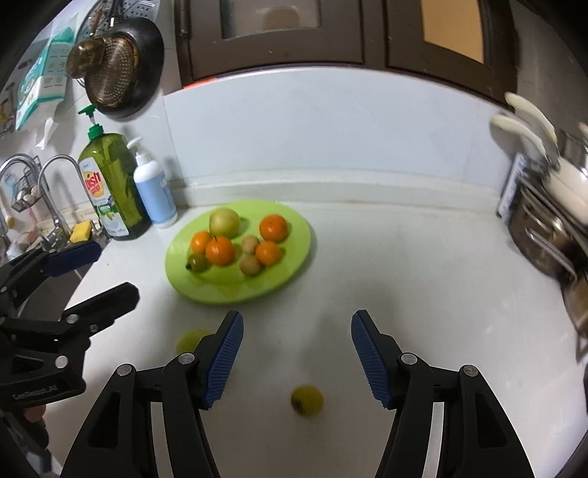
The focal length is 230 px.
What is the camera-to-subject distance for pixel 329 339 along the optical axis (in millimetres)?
223

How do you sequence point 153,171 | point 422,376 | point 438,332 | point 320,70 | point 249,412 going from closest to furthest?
point 422,376
point 249,412
point 438,332
point 320,70
point 153,171

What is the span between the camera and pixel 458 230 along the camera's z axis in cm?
34.6

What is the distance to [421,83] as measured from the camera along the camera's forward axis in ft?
0.839

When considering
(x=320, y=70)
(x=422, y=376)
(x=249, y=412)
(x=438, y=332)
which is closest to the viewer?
(x=422, y=376)

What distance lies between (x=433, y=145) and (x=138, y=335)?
558 millimetres

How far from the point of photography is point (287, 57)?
0.992 feet

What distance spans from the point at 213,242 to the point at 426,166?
1.304ft

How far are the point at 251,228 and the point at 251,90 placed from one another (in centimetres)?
23.8

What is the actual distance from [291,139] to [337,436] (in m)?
0.417

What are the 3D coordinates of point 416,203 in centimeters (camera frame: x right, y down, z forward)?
(23.8, -9.9, 40.2)

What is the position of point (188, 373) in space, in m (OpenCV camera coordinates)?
(-0.039, 0.043, 0.067)

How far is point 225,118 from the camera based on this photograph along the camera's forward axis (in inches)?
13.19

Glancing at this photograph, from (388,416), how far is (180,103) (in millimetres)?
539

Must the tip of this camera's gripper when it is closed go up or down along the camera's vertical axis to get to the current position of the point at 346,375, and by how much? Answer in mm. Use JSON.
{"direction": "down", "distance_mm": 81}

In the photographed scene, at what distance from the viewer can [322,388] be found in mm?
185

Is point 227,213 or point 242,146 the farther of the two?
point 242,146

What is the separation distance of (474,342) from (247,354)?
26.3 cm

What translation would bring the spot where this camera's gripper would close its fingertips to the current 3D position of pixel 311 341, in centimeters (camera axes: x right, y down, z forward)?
(1.3, 5.6, 9.4)

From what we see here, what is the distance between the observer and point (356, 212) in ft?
1.295

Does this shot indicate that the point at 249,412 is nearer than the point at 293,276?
Yes

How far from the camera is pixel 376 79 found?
0.880ft

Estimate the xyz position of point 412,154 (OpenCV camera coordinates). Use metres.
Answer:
(0.212, -0.181, 0.352)

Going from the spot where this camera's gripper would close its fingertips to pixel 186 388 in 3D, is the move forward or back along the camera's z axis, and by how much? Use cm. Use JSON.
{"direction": "back", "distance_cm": 7.2}

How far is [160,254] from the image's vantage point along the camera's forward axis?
0.341 m

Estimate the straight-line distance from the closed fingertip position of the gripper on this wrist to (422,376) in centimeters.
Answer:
8.0

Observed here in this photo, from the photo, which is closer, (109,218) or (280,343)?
(280,343)
